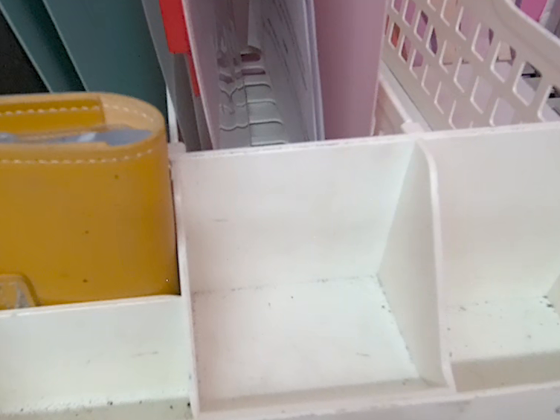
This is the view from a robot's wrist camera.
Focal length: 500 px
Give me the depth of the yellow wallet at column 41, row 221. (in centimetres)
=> 13.5
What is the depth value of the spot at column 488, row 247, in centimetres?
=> 20.9
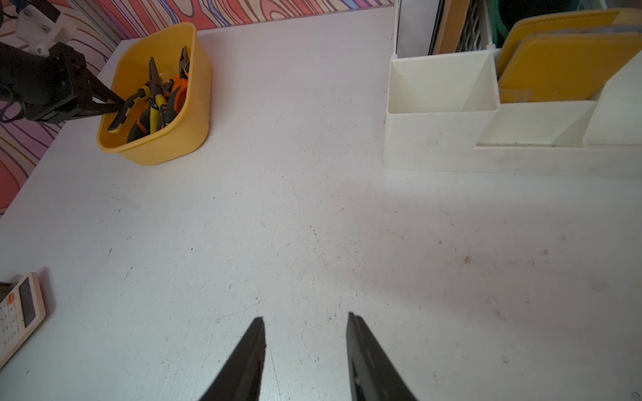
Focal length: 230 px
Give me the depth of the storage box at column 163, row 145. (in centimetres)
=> 32.8
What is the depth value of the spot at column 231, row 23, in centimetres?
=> 50.9
